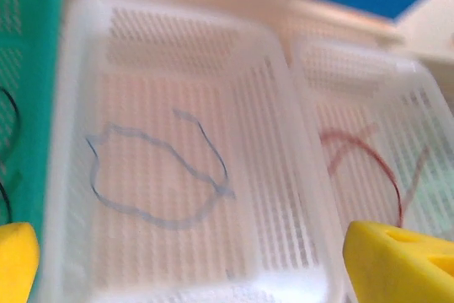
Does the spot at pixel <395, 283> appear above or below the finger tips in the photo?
below
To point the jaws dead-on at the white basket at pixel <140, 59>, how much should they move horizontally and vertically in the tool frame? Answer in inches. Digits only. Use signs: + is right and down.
-2.5, 2.1
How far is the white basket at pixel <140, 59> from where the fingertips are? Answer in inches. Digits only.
14.8
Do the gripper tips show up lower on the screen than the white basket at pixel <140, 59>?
yes
